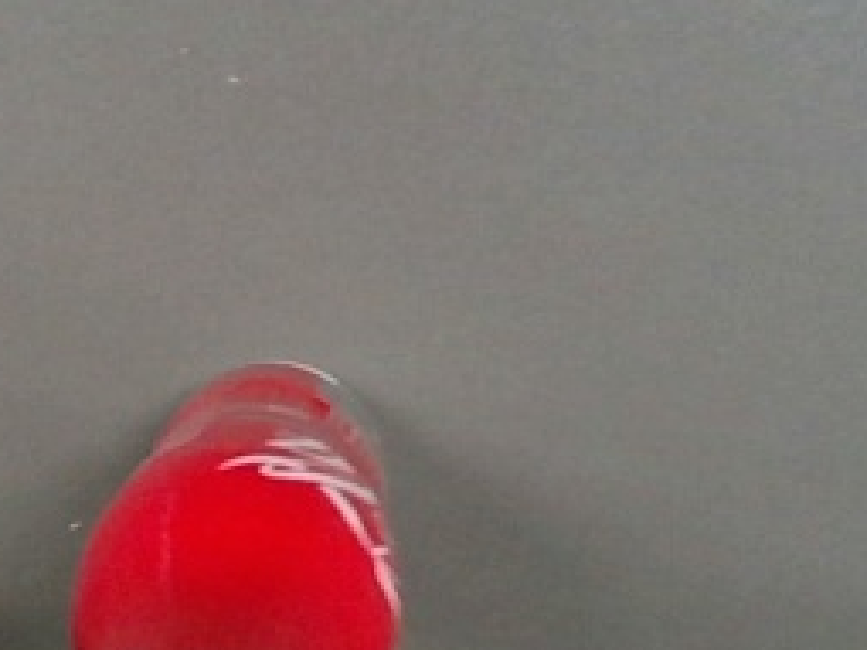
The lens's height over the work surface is 12.1 inches.
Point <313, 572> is 4.6 inches above the work surface.
